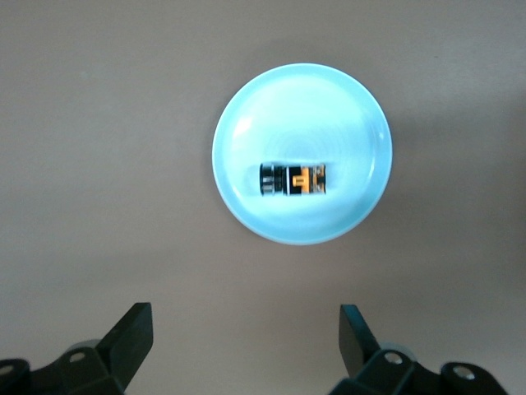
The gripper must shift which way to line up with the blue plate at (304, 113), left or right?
right
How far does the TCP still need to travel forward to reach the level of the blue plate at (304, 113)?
18.1 centimetres
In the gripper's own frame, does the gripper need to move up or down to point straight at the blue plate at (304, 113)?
up
